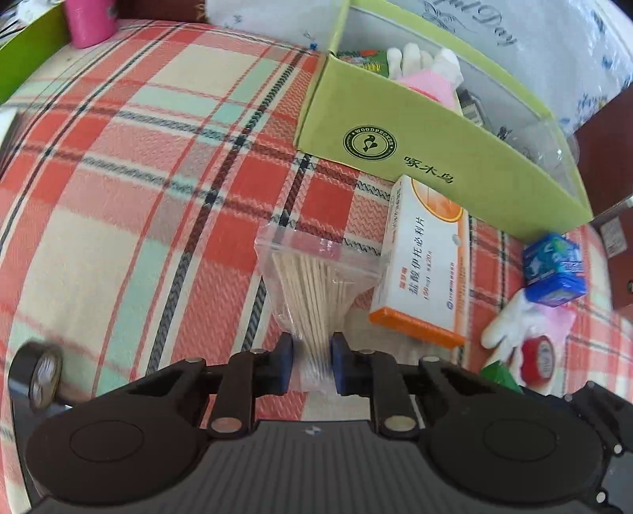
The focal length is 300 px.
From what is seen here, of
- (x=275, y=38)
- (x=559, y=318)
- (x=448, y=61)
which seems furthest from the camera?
(x=275, y=38)

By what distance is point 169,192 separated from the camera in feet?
0.569

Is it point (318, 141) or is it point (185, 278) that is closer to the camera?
point (185, 278)

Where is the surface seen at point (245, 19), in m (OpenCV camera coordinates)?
(-0.076, -0.285, 0.242)

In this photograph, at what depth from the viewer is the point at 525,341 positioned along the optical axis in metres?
0.215

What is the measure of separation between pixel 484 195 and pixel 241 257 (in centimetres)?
19.5

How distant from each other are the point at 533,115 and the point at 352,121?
0.903 feet

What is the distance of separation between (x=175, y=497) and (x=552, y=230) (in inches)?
13.14

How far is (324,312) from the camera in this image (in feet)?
0.495

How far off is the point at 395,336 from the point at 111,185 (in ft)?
0.724

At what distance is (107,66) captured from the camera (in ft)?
0.613

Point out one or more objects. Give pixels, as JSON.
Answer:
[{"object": "black tape roll", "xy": [38, 372]}]

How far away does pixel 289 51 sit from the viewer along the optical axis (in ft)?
0.820

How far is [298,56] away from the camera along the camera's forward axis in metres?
0.250

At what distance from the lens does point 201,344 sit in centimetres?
15.6

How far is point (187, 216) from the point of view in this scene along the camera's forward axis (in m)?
0.173

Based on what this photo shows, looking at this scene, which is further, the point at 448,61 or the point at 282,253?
the point at 448,61

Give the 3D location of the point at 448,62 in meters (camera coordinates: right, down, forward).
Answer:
(0.118, -0.178, 0.188)
